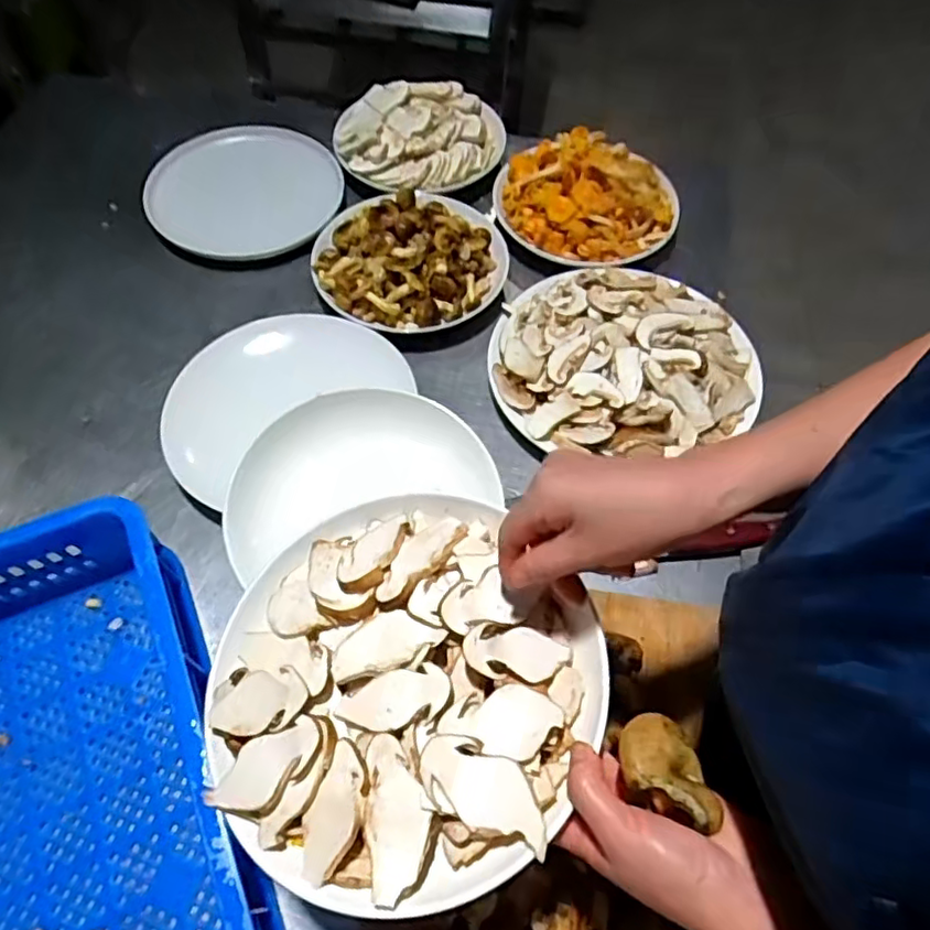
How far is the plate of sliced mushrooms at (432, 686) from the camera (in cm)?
40.5
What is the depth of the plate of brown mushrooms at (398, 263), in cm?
81.5
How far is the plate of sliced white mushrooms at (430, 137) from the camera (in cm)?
93.5
